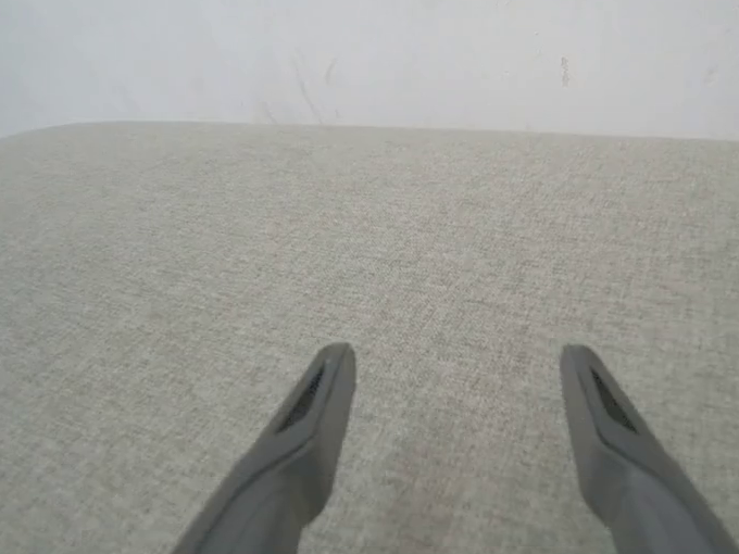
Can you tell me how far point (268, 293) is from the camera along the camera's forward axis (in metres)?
0.18

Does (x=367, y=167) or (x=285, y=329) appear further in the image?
(x=367, y=167)

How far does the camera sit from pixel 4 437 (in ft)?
0.51

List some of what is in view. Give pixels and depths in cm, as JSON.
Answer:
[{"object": "wall", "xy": [464, 12], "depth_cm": 42.5}]

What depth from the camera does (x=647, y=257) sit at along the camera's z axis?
0.16 meters

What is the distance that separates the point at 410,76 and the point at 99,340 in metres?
0.38

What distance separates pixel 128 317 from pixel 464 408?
0.12 meters

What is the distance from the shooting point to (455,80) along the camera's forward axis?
0.47 meters

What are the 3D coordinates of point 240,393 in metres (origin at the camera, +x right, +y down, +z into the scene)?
(-0.033, 0.031, 0.146)

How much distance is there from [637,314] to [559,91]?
33.2cm

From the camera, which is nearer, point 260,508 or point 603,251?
point 260,508

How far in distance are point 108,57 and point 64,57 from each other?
3.35 inches

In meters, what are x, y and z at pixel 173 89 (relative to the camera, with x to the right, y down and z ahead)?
(-0.222, -0.215, 0.666)

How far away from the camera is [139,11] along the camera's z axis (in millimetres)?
617

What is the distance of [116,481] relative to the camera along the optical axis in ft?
0.43

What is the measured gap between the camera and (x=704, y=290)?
142mm

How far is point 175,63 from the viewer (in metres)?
0.64

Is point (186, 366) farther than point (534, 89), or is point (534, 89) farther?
point (534, 89)
